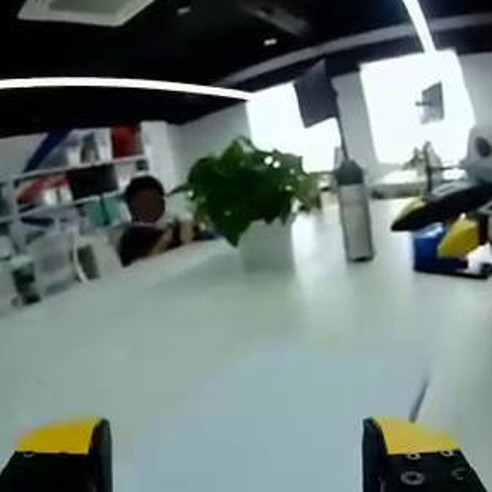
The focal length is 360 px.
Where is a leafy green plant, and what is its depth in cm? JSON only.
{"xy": [244, 186], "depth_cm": 83.6}
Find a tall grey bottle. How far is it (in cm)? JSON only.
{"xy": [350, 186], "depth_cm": 78.7}
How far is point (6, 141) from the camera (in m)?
4.351
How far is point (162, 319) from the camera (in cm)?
71.2
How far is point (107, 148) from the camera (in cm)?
581.7
